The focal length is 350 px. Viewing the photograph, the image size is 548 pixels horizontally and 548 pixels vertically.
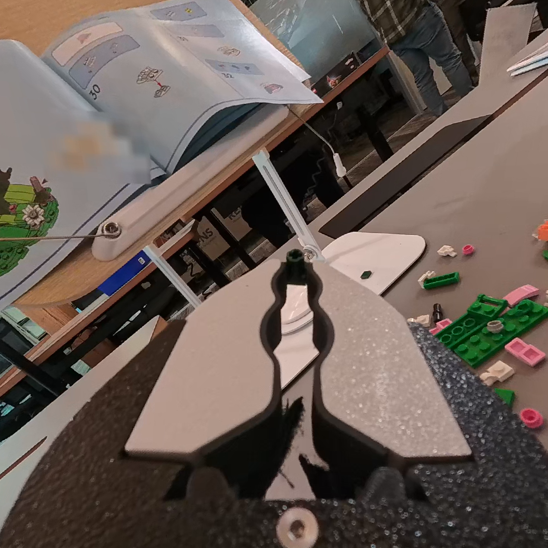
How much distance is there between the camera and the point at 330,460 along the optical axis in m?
0.07

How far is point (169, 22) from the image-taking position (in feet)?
1.01

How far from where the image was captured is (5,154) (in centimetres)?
23.3

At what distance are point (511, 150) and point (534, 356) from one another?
0.855 feet

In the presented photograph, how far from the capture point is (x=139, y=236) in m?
0.25

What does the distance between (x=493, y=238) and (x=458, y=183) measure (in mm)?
128

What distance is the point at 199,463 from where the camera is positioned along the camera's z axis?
0.203 feet

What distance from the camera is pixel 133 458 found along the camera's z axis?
0.06 m

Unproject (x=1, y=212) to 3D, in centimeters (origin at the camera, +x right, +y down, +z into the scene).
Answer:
(-16.7, -3.7, 22.7)

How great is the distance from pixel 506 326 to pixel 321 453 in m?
0.15

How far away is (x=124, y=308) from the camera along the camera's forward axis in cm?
181.3

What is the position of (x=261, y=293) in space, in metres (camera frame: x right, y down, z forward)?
(-0.003, 0.006, 0.107)

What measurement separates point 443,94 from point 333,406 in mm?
4361

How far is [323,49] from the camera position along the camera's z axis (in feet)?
12.14

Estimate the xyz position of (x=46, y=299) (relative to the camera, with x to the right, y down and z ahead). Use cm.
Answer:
(-14.3, 1.7, 22.9)

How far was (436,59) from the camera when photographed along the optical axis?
2423 millimetres
